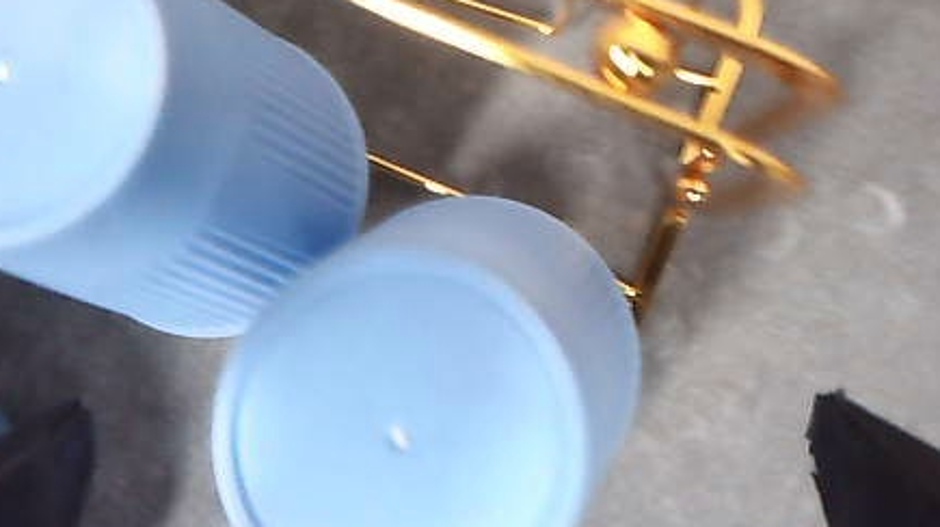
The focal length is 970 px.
### How far must the fingertips go to be at the cup at (422, 409)?
0.8 inches away.

